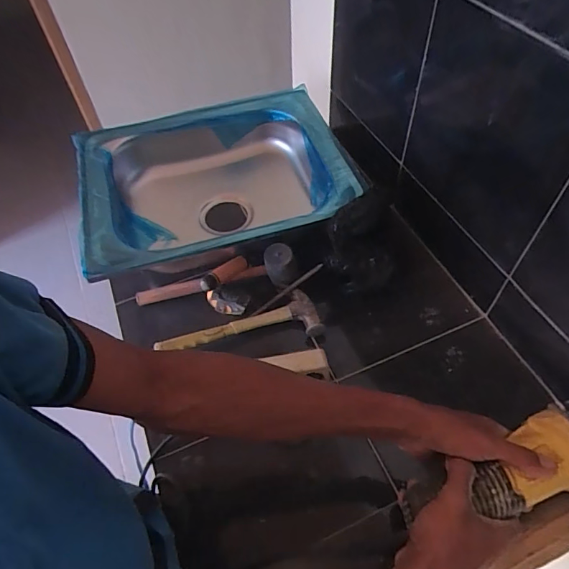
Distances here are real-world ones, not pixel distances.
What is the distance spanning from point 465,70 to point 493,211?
0.819ft

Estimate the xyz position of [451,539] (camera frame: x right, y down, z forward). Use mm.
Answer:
(143, 219, 370)

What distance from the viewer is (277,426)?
40.2 cm

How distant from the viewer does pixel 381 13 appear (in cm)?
82.0

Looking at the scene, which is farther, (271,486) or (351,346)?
(351,346)

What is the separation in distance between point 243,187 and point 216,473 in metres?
0.656

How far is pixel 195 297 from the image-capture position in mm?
787

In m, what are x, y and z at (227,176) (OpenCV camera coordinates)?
(-0.137, -0.259, 1.036)

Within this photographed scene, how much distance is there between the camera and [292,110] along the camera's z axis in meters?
1.006

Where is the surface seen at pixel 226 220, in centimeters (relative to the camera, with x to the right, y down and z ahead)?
(-13.8, -15.3, 103.2)

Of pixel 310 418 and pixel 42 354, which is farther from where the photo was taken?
pixel 310 418

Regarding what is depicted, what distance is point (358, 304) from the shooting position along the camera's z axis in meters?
0.754

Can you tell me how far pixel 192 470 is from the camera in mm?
626

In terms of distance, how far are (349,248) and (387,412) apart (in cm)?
33.6

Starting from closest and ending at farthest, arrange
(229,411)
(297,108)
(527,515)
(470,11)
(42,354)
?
1. (42,354)
2. (229,411)
3. (527,515)
4. (470,11)
5. (297,108)

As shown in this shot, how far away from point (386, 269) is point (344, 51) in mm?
553

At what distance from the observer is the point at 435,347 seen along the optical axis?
0.722 metres

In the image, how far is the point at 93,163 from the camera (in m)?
0.905

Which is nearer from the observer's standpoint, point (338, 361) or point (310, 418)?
point (310, 418)

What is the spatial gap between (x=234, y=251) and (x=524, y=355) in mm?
517

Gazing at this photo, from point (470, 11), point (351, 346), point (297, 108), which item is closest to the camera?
point (470, 11)

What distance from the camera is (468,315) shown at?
760mm

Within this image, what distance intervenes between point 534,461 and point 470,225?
0.491m
